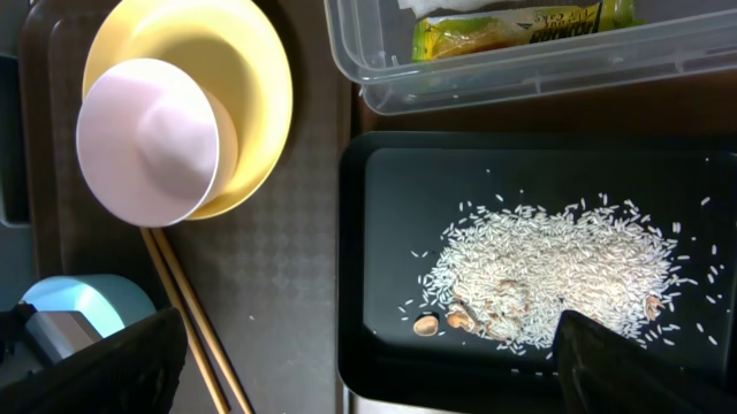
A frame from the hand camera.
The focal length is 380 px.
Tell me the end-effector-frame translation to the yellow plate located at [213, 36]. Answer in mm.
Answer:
left by 122 mm, up by 71 mm, forward by 251 mm
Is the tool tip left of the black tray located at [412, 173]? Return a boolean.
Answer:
true
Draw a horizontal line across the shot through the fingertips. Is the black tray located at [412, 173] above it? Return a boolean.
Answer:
true
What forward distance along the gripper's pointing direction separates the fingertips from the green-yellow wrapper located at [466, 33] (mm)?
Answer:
191 mm
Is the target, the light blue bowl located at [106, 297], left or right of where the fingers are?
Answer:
left
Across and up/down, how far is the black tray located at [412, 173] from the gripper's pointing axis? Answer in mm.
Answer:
right by 34 mm, down by 22 mm
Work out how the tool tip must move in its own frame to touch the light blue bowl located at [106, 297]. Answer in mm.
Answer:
left by 203 mm, down by 115 mm, forward by 160 mm
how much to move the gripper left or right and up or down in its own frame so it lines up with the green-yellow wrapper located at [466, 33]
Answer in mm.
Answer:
right by 64 mm, up by 72 mm
